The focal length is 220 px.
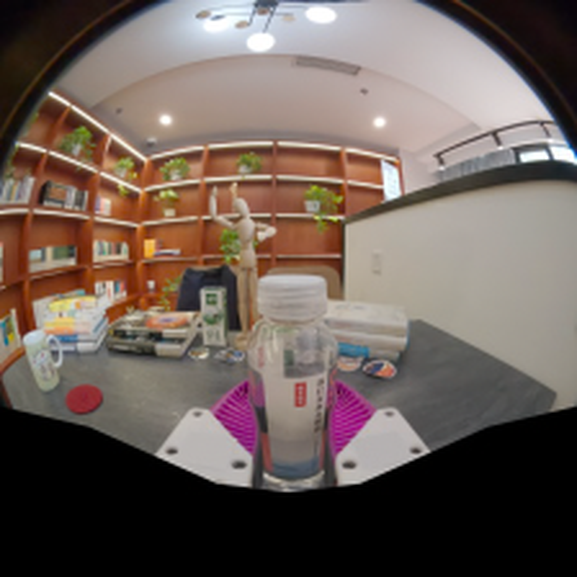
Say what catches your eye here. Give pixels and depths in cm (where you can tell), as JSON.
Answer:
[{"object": "clear water bottle", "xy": [292, 374]}, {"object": "grey table", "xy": [452, 382], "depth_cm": 28.6}]

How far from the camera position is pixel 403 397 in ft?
0.914

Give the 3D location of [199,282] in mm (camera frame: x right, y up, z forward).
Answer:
(-452, 26, 1065)

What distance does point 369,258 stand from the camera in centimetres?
104.8

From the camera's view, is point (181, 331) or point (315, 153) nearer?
point (181, 331)

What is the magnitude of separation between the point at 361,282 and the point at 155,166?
2781 millimetres

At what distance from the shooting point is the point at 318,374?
9.5 cm

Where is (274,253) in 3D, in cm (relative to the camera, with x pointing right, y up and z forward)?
(-16.8, 36.0, 239.7)

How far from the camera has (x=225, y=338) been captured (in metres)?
0.487

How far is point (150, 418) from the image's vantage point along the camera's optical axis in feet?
0.716

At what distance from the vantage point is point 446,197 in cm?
48.6

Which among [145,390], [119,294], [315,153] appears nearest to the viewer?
[145,390]

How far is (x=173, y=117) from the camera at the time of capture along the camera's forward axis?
1567 millimetres

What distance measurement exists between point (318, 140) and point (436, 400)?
2735 millimetres

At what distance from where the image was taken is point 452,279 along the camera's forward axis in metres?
0.505

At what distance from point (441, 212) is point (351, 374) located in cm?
52.8

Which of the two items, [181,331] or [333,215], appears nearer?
[181,331]

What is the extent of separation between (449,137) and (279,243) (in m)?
2.502
